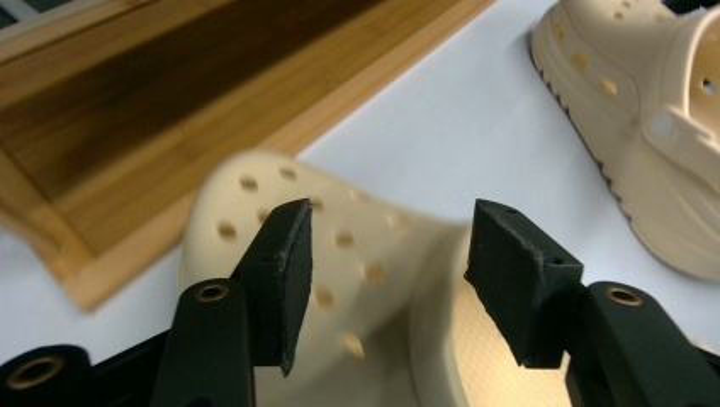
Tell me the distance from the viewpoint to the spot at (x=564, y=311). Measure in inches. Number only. 2.9
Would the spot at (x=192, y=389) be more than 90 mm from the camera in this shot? no
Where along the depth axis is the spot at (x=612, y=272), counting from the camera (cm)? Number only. 23.6
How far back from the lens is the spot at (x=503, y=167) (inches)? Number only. 10.7
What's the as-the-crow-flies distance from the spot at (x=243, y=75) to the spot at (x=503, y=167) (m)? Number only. 0.211
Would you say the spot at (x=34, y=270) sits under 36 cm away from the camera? yes
